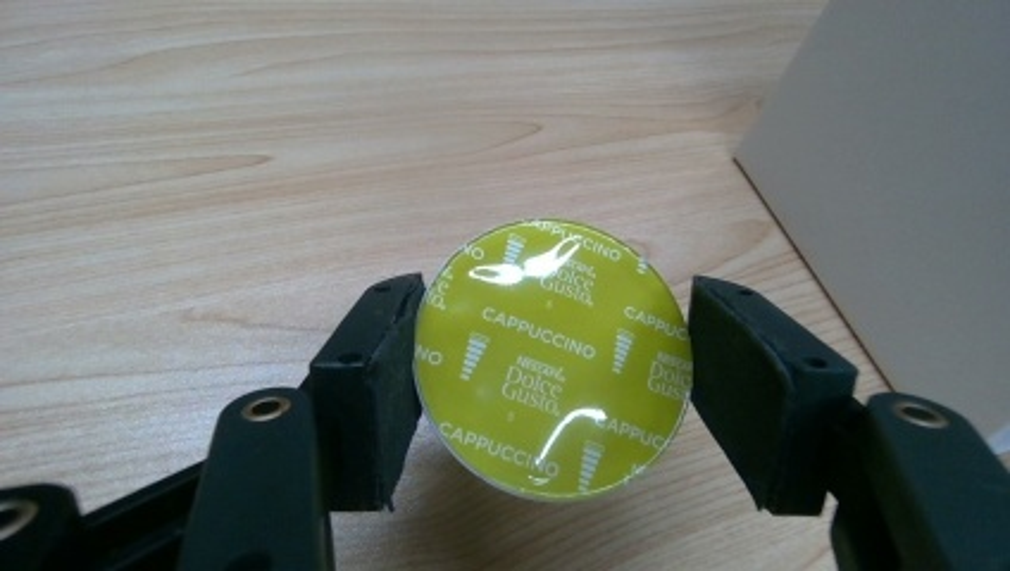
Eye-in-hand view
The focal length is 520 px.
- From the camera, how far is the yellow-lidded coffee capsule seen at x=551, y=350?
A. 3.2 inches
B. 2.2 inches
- A. 3.2 inches
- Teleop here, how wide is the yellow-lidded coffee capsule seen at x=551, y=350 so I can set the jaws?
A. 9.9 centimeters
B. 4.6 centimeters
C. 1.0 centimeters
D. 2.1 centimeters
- B. 4.6 centimeters
